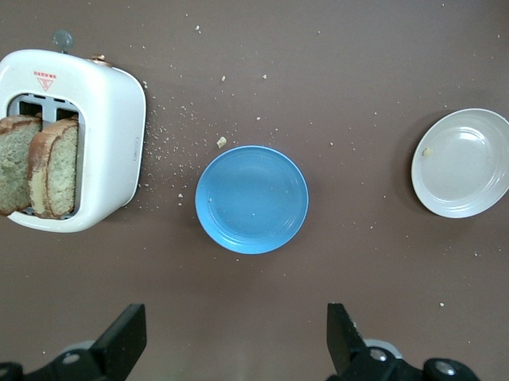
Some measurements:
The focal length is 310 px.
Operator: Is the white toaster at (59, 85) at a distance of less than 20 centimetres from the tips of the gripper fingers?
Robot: No.
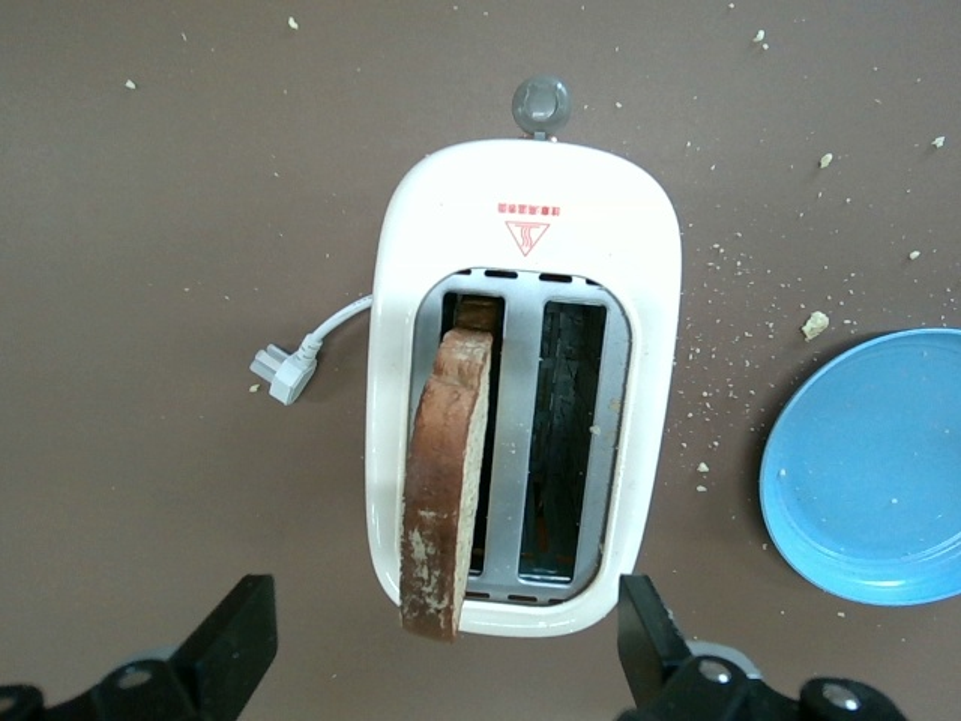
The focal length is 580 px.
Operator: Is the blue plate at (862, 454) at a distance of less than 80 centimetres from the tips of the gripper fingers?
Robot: Yes.
